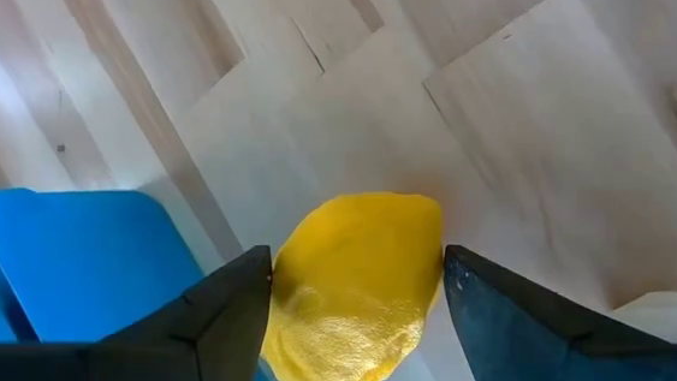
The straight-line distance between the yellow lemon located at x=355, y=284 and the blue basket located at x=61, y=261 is 89 millimetres.
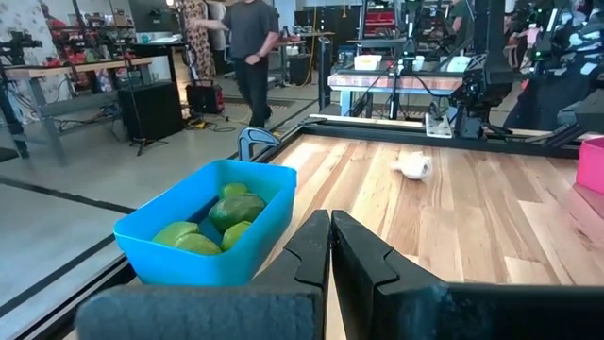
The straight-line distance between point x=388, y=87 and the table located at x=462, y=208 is 1332 millimetres.
